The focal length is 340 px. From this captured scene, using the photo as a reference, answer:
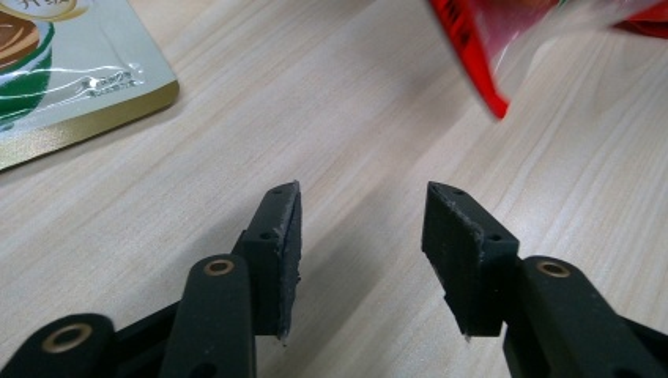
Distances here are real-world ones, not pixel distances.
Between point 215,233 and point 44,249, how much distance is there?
0.176ft

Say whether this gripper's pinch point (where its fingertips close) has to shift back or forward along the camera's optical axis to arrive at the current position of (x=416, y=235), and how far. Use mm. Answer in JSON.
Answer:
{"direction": "forward", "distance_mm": 19}

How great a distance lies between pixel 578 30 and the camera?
188mm

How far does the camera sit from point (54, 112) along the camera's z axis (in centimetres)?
12.0

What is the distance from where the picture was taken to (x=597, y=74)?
17.8 centimetres

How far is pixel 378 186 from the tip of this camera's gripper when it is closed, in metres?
0.03

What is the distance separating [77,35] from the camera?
131mm

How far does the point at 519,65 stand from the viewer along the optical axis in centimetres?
17.2

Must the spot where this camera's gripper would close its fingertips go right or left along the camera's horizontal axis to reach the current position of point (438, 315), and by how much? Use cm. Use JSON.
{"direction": "right", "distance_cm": 2.8}

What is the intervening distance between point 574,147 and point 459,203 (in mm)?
113

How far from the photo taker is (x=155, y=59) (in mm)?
138

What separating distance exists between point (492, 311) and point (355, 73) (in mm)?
116

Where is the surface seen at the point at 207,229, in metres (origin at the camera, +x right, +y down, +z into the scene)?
(-0.045, 0.014, 0.122)

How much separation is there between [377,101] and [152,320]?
0.12 meters

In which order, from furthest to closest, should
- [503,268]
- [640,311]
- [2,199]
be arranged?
[640,311], [2,199], [503,268]

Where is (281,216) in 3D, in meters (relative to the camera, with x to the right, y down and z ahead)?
(-0.012, 0.006, 0.080)

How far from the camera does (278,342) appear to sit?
0.11m

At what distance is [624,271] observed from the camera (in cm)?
14.1

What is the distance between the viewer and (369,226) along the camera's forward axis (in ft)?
0.43

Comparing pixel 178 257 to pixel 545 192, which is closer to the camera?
pixel 178 257

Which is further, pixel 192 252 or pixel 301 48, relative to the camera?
pixel 301 48

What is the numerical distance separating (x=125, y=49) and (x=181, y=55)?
21mm

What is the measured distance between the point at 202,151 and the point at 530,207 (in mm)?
136

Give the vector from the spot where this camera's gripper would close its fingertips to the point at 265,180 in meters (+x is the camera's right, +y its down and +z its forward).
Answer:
(-0.036, -0.011, 0.018)

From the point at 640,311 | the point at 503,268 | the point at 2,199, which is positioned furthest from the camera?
the point at 640,311

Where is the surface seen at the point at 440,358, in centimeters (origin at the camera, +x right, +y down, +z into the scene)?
(3.7, 5.9, 11.9)

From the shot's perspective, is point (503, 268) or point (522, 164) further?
point (522, 164)
